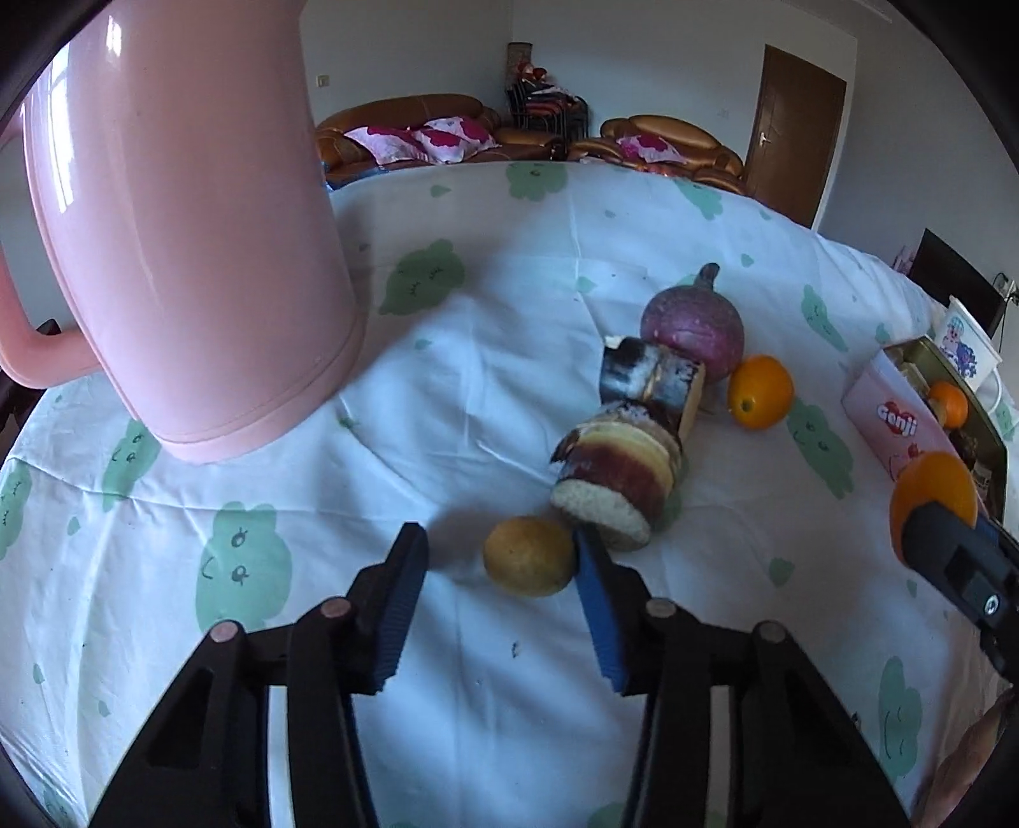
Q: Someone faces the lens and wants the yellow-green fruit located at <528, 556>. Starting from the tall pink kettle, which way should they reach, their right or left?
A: Left
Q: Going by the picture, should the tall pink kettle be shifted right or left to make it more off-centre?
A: Left
